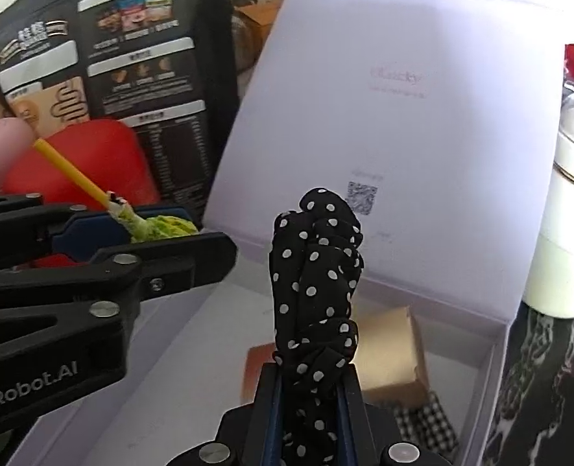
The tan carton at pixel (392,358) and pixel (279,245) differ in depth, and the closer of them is pixel (279,245).
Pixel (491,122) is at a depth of 22 cm.
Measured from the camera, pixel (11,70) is 26 cm away.
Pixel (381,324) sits 20 cm from the camera.
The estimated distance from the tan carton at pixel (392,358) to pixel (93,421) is 20 cm.
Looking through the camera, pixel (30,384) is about 6 cm away.
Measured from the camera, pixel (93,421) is 22 cm away.
